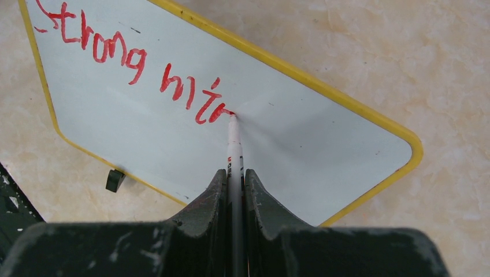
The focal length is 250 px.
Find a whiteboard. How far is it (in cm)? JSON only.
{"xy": [327, 151], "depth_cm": 17.6}
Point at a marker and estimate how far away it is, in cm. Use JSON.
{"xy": [237, 265], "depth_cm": 8.7}
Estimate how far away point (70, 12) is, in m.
0.173
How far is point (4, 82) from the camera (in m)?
0.317
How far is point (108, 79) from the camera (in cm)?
20.3
